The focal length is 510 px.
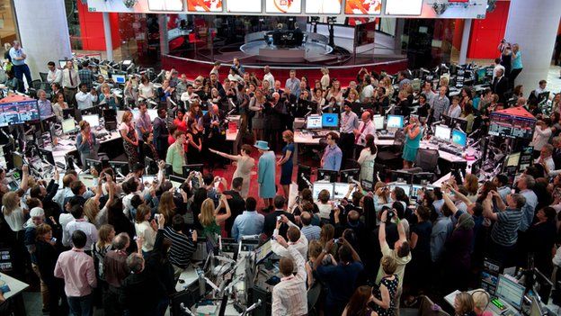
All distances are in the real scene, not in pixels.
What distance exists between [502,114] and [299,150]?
174 inches

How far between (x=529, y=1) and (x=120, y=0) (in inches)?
500

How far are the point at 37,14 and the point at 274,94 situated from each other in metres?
9.33

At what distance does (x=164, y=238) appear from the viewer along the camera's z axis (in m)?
5.56

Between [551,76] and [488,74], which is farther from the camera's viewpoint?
[551,76]

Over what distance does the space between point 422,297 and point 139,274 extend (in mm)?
3124

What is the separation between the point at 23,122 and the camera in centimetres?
995

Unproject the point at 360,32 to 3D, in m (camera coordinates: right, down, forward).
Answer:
(2.98, -4.69, 19.08)

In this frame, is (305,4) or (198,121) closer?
(198,121)

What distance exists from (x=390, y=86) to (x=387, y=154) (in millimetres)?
3108

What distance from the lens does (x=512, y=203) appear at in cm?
669

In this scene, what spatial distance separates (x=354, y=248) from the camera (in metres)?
6.23

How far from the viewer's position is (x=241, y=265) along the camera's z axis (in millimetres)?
6086

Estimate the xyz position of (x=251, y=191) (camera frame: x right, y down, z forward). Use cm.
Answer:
(-59, 68, 1034)

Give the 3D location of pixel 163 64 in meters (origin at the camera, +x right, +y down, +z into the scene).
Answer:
(-4.75, -3.79, 20.61)

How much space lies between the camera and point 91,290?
230 inches

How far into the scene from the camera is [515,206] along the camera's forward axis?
6.69 metres

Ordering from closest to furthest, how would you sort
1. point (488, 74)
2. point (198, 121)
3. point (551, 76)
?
1. point (198, 121)
2. point (488, 74)
3. point (551, 76)

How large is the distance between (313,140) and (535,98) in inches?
215

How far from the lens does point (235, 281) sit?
546 centimetres

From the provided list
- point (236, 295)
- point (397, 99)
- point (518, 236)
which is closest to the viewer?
point (236, 295)

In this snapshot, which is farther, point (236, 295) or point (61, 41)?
point (61, 41)

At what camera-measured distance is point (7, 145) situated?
872cm
